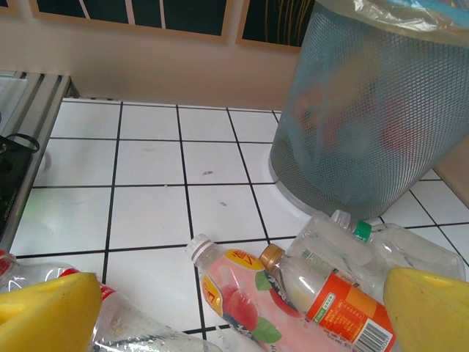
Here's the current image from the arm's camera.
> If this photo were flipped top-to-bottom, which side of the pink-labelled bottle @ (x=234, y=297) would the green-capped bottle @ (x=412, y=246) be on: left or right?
right
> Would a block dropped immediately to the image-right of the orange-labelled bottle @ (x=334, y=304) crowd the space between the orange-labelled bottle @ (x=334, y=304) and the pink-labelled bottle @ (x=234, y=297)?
no
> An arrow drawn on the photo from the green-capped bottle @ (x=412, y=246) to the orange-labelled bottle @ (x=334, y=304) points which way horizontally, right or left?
left
